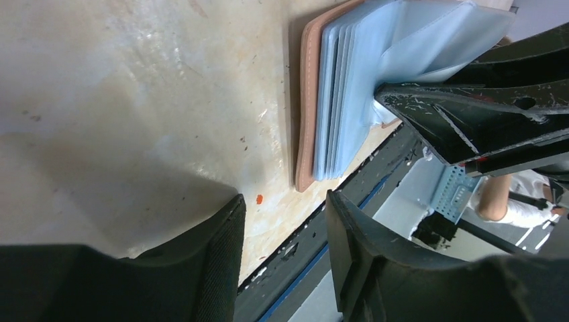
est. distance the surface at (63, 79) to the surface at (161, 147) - 36 millimeters
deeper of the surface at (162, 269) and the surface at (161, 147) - The surface at (161, 147)
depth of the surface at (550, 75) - 174 millimeters
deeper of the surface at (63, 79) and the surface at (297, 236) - The surface at (297, 236)
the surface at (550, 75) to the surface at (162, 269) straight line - 230 millimeters
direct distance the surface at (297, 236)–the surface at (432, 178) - 546 millimeters
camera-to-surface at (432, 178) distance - 667 millimeters
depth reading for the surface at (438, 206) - 817 millimeters
